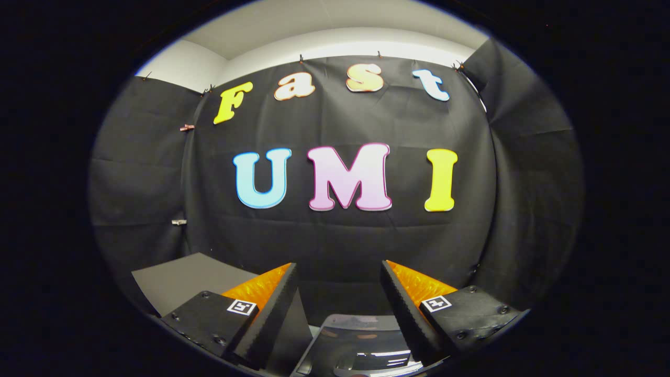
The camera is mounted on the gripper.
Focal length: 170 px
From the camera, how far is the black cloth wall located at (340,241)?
753 mm.
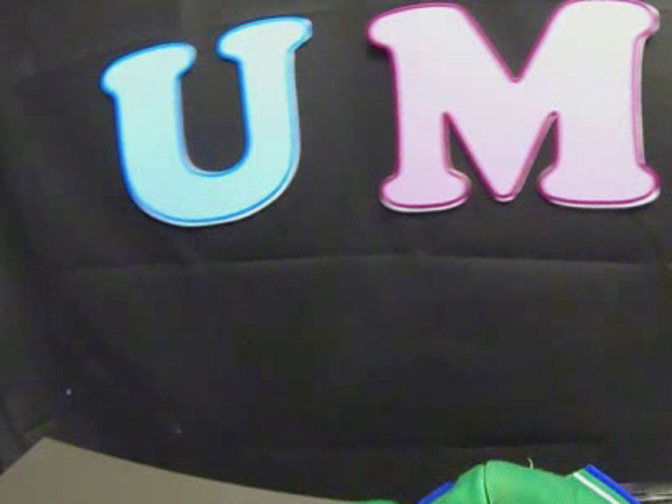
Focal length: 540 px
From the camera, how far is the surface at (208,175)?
768 mm.
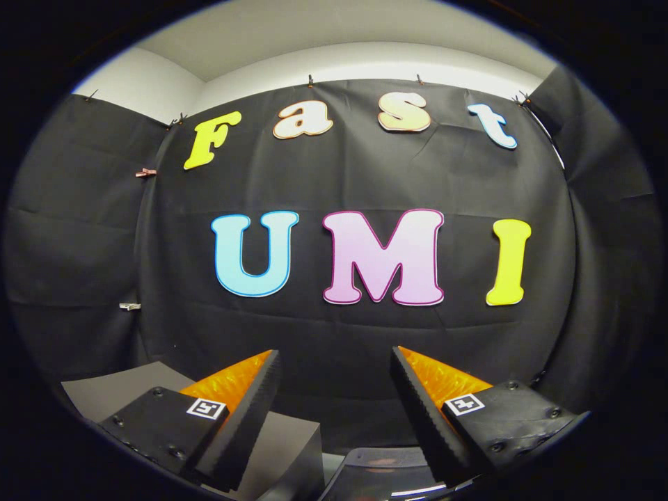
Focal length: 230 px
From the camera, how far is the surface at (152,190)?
816 mm.
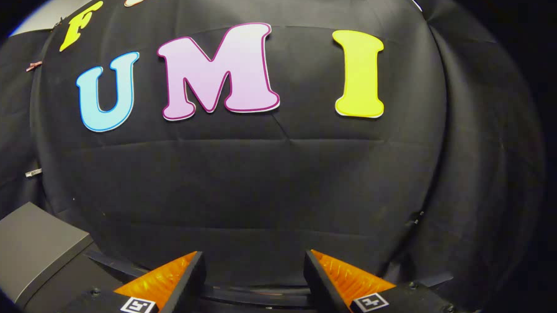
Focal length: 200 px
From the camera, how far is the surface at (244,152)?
590 mm.
